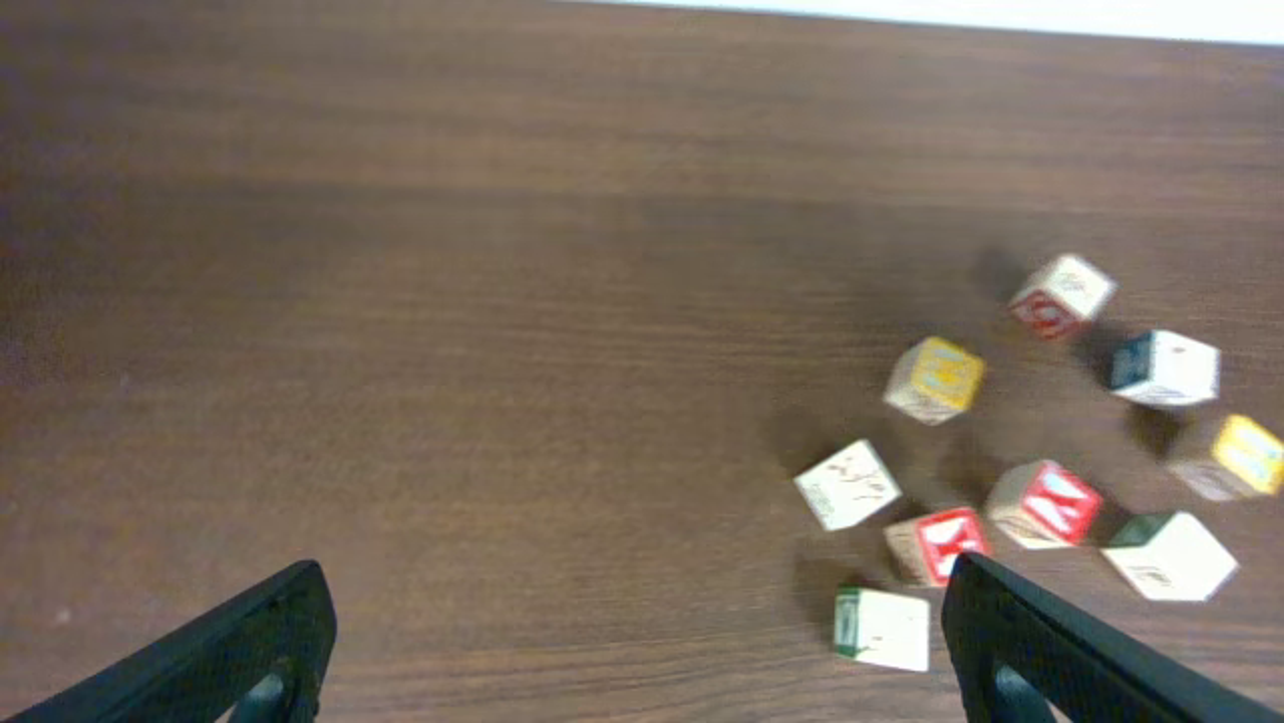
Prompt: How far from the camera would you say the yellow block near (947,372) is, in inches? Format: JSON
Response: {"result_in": 12.8}

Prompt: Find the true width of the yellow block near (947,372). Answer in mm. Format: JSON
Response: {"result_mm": 33}

